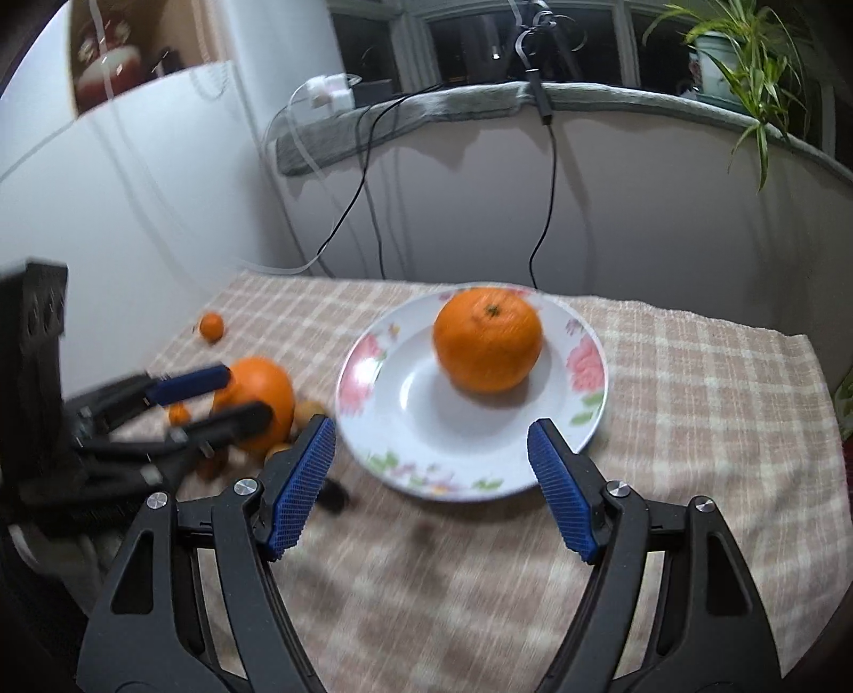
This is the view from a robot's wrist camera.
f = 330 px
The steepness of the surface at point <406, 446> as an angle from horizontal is 38°.
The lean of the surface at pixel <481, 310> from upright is 81°.
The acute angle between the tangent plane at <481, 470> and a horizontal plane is 37°.
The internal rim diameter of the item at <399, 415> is 7in.
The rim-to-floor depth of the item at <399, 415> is 1in.
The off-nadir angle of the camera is 48°.
